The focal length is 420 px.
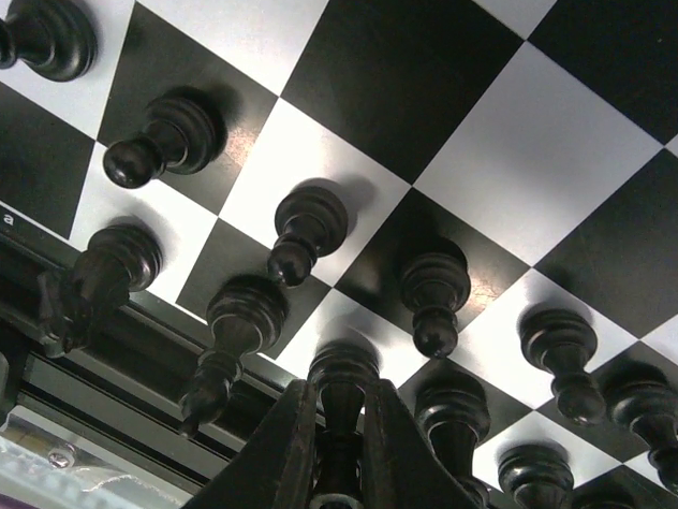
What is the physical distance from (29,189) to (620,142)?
0.429ft

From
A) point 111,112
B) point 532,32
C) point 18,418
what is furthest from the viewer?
point 18,418

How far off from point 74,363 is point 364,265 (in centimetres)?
14.0

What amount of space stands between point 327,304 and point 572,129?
6.4 centimetres

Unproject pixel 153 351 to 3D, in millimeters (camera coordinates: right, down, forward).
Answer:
(-76, 40, 173)

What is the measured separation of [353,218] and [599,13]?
0.055 m

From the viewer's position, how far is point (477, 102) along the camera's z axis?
76 millimetres

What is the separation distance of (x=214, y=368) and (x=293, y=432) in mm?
32

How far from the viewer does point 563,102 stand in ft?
0.240

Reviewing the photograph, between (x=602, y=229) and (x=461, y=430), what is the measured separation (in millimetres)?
57

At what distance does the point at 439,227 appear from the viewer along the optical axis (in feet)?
0.291

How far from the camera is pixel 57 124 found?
0.093 meters

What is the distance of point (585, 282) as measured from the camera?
0.293 ft

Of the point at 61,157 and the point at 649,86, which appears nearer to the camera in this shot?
the point at 649,86

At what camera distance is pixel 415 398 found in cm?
11.6

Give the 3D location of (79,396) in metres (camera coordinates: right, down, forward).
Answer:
(-0.110, 0.060, 0.177)

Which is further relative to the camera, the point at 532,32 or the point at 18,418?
the point at 18,418

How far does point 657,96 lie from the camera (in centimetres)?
7.0

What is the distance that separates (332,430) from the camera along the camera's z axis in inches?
3.54

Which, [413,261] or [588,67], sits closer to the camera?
[588,67]

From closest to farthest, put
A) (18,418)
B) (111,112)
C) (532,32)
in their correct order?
(532,32) → (111,112) → (18,418)

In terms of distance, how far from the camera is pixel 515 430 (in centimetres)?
11.5

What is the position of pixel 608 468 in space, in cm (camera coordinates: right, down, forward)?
(7.6, 6.0, 11.7)
